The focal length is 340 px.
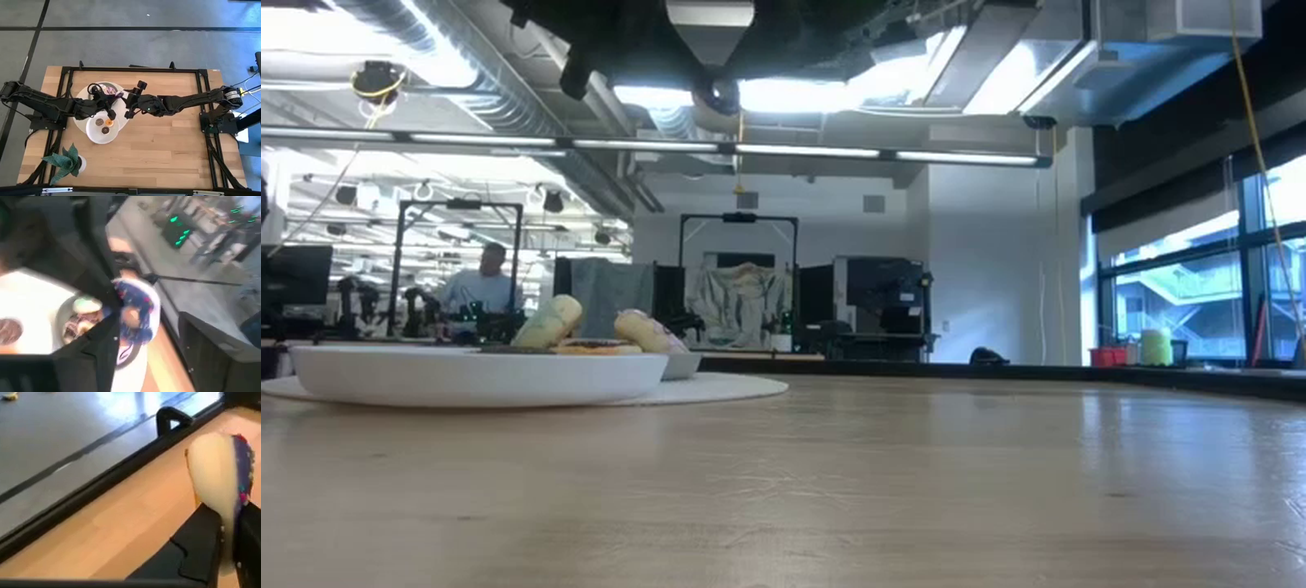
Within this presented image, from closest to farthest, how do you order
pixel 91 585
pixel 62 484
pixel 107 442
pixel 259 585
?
pixel 91 585, pixel 259 585, pixel 62 484, pixel 107 442

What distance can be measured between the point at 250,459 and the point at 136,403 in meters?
2.67

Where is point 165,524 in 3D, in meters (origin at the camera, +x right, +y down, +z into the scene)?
(0.047, 0.044, 0.446)

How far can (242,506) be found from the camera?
9.6cm

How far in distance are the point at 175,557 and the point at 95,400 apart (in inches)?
110.12

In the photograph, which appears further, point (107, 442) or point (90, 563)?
point (107, 442)

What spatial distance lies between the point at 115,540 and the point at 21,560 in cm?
10.9

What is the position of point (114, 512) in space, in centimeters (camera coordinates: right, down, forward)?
(-2.0, 3.0, 47.4)

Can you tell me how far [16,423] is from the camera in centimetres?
254.0

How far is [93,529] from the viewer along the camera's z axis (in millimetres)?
456

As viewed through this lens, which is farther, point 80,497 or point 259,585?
point 80,497

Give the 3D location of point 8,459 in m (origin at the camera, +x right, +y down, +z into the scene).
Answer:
(-0.710, -0.186, 2.156)

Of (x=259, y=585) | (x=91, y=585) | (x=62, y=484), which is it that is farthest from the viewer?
(x=62, y=484)

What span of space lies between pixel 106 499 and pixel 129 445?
1704 millimetres

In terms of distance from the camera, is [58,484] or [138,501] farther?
[58,484]

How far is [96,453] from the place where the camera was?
6.981 feet

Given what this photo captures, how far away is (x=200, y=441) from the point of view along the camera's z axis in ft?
0.35

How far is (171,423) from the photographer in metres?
0.65

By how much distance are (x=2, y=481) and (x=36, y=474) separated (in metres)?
0.18

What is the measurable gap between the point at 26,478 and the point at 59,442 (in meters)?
0.39

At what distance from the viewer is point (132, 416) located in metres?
2.48

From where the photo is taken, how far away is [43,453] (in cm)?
217.7

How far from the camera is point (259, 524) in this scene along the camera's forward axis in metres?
0.08
